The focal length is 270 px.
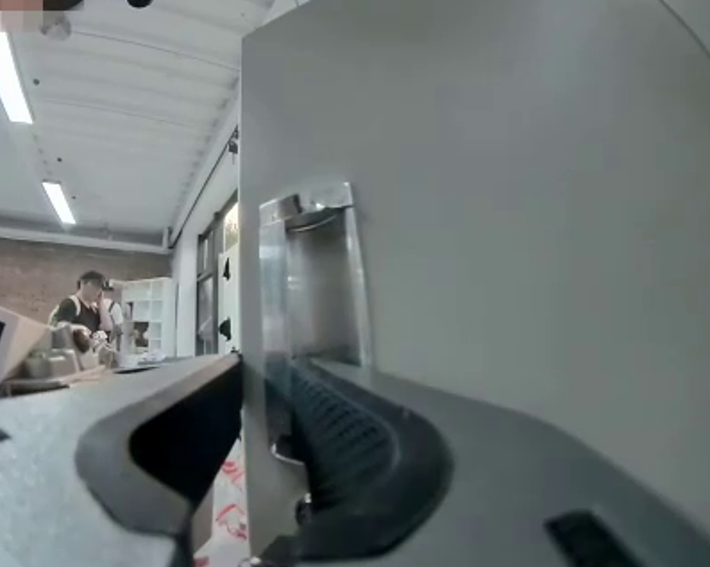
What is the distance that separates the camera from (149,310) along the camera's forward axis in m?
3.161

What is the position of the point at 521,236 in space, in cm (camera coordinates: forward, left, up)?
(9.3, -5.9, 1.4)

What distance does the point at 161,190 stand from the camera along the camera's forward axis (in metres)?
2.553

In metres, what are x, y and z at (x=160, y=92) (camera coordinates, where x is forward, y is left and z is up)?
(1.298, 1.360, 1.385)

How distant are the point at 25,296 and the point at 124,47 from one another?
4.256 m

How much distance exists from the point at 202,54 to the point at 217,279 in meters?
2.382

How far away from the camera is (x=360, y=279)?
0.111 m

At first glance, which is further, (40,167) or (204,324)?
(204,324)

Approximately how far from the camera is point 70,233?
2.554 metres

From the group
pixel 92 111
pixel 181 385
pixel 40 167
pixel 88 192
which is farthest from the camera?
pixel 88 192

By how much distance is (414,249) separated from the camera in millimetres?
107

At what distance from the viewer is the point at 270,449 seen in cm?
11.3

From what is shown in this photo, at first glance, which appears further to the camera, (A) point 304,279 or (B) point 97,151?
(B) point 97,151

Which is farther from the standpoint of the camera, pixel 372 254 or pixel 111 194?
pixel 111 194

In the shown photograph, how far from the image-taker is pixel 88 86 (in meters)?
0.962

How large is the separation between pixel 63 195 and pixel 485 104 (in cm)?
353.4

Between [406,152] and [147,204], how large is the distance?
12.907 feet

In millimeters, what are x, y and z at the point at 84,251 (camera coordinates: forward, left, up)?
(2905, 4205, 318)

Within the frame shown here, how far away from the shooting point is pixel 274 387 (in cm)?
11.3

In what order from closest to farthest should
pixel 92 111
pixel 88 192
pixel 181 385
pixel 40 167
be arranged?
pixel 181 385 → pixel 92 111 → pixel 40 167 → pixel 88 192

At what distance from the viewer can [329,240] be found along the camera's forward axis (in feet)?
0.370

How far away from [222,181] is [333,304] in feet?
8.857

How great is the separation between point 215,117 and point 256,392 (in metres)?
2.409
